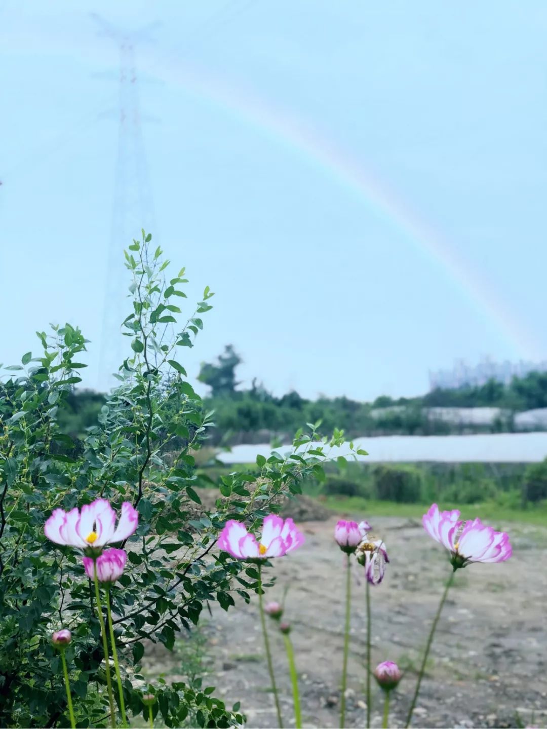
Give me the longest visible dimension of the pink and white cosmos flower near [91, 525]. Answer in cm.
6.8
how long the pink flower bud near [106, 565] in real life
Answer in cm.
3.2
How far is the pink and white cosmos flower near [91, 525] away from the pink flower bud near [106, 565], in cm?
3.4
